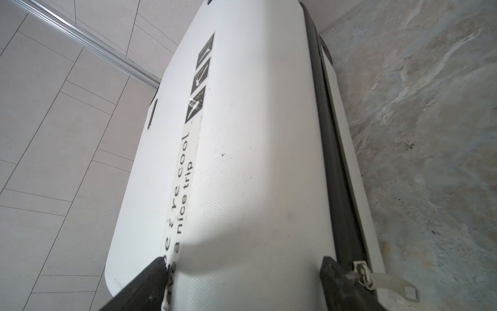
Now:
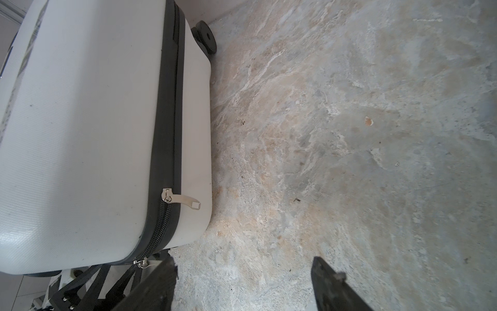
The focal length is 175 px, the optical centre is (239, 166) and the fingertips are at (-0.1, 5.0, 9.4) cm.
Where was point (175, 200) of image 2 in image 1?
[377, 284]
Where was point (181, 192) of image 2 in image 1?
[371, 265]
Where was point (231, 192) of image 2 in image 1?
[412, 256]
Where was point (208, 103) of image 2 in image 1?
[347, 125]
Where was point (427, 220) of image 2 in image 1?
out of view
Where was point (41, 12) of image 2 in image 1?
[204, 51]
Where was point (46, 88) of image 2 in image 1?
[235, 130]
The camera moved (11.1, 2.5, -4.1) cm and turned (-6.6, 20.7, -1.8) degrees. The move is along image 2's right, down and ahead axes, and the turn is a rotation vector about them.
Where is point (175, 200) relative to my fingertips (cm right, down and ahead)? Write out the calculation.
Match in image 1: (377, 284)
Lens distortion: small
With the camera's turn undone = (377, 284) rotated by (6.6, -20.7, 1.8) degrees = (287, 242)
Parallax in x = 287 - 175 = 112 px
Pixels from centre = 287 - 239 = 48 px
Depth = (focal length × move right - pixels from centre × move ahead) / parallax = (175 × 11.1 - 48 × (-4.1)) / 112 = (1942.5 - (-196.8)) / 112 = 2139.3 / 112 = 19.1 cm
Right of the camera ≈ -7.0 cm
Down from the camera ≈ 3.4 cm
Offset = (right, down, depth) - fingertips = (-7.0, 3.4, 19.1) - (-0.1, 5.0, 9.4) = (-6.9, -1.6, 9.7) cm
If I closed now, would that point be between the fingertips? no
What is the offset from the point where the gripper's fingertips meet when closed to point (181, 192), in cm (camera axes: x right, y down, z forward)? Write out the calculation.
Match in image 1: (371, 265)
Lens distortion: small
With the camera's turn undone = (371, 265) rotated by (6.6, -20.7, 1.8) degrees = (284, 229)
Parallax in x = 284 - 181 = 103 px
Pixels from centre = 284 - 239 = 45 px
Depth = (focal length × move right - pixels from centre × move ahead) / parallax = (175 × 11.1 - 45 × (-4.1)) / 103 = (1942.5 - (-184.5)) / 103 = 2127 / 103 = 20.7 cm
Right of the camera ≈ -6.8 cm
Down from the camera ≈ 2.8 cm
Offset = (right, down, depth) - fingertips = (-6.8, 2.8, 20.7) - (-0.1, 5.0, 9.4) = (-6.7, -2.2, 11.3) cm
If I closed now, would that point be between the fingertips? no
